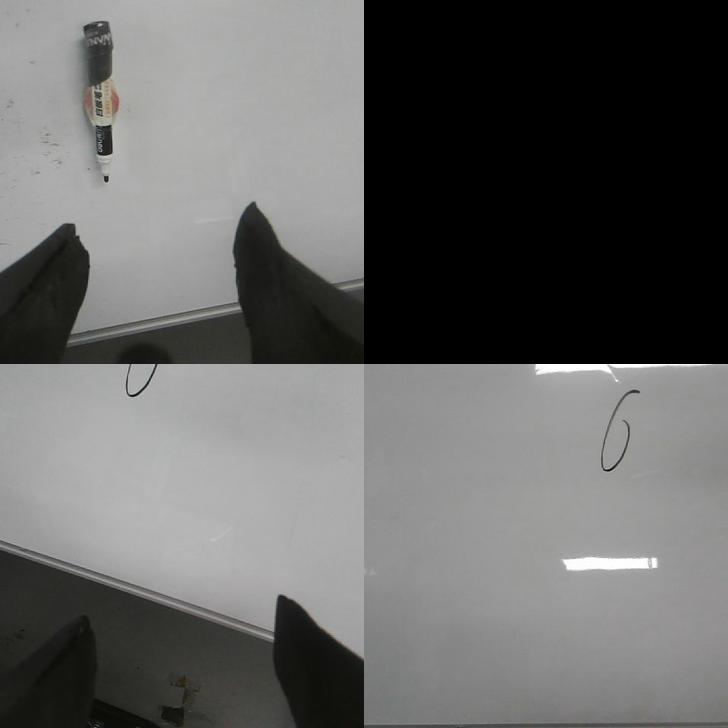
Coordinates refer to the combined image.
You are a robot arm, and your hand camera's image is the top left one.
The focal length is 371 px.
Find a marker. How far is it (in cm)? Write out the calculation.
Position in the image: (100, 98)
Edges: (99, 21), (104, 181)
Apparent size = sqrt((104 - 99)**2 + (181 - 21)**2) = 160 px
Actual size ~ 13.9 cm
Depth = focal length * actual size / apparent size = 371 * 13.9 / 160 = 32.2 cm
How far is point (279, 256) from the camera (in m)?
0.09
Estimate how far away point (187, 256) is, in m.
0.42
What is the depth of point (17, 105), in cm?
32.3
